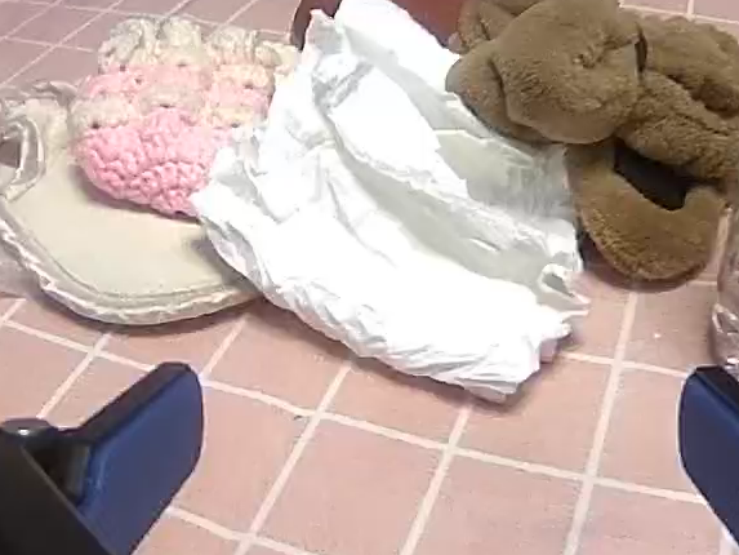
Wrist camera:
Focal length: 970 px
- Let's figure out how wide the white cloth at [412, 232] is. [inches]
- approx. 4.3 inches
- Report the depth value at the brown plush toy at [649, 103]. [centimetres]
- approx. 30.4 centimetres
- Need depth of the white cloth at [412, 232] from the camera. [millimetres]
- approx. 282 millimetres
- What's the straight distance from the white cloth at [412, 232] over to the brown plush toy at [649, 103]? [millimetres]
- approx. 86 millimetres
